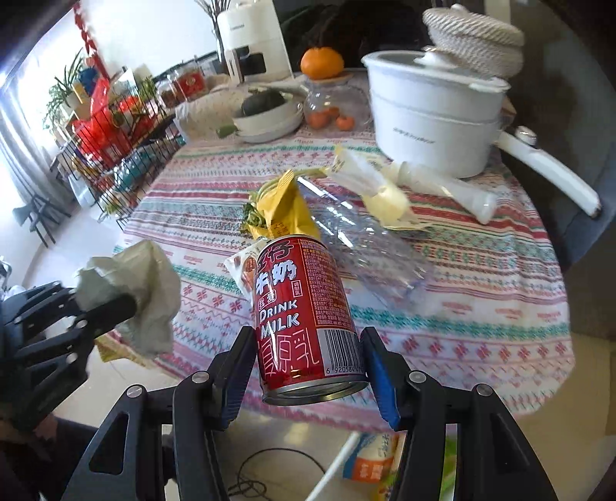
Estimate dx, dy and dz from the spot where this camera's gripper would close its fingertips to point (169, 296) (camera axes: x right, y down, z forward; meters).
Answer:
(-0.108, -0.017, 0.029)

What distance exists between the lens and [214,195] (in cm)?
39.2

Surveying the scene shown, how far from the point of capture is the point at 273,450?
1.378 ft

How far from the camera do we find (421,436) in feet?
0.16

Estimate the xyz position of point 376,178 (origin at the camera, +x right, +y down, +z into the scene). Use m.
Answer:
(0.076, -0.105, 0.248)

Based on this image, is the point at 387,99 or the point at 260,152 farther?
the point at 260,152

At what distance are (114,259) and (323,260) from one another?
150mm

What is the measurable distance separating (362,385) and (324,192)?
0.22 meters

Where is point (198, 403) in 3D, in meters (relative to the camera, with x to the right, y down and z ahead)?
(-0.035, 0.042, 0.061)

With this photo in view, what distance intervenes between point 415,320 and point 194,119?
2.733ft

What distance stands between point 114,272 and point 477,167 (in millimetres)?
458

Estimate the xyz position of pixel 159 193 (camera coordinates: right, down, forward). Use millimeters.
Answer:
(-342, -177, 444)

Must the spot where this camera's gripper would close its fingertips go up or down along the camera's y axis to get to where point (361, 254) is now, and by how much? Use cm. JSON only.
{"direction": "up", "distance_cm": 5.2}

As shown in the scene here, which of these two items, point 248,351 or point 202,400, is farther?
point 248,351

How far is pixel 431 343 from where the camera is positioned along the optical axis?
20.3cm

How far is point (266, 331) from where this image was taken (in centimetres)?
9.6

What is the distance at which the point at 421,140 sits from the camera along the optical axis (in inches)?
10.38

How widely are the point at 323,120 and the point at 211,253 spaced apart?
35.3 centimetres

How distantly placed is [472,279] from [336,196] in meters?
0.19

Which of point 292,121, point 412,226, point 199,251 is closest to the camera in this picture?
point 412,226

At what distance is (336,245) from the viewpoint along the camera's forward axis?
241 mm

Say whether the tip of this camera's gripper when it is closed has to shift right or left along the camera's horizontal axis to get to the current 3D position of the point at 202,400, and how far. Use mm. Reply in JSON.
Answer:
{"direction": "left", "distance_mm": 37}

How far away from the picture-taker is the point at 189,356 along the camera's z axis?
244mm

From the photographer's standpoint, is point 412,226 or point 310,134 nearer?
point 412,226

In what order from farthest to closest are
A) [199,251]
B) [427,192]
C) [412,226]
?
1. [199,251]
2. [427,192]
3. [412,226]

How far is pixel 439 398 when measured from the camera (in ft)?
0.20

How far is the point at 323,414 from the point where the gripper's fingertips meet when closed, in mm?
118
